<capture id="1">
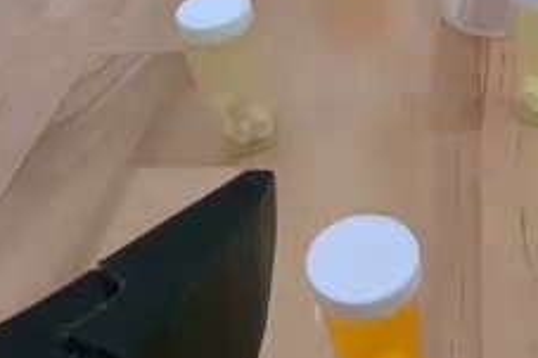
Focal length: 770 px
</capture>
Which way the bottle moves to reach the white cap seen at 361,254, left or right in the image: right.
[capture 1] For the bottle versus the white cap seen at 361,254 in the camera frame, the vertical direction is up.
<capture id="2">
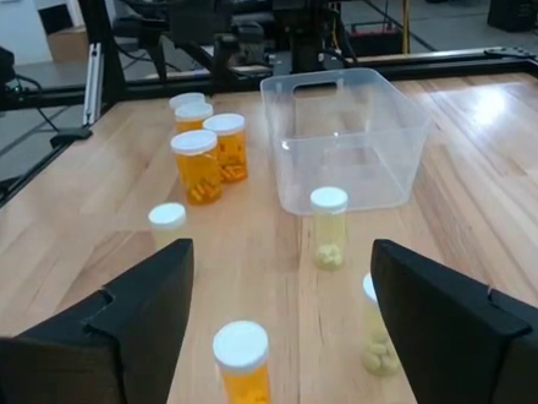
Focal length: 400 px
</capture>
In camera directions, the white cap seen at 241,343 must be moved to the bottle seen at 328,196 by 6 cm right, 6 cm up and 11 cm forward.
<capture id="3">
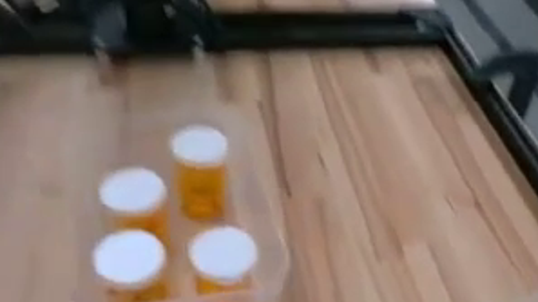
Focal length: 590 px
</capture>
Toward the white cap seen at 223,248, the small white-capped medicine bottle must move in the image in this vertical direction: down.
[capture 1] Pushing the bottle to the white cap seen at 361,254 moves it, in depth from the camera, closer
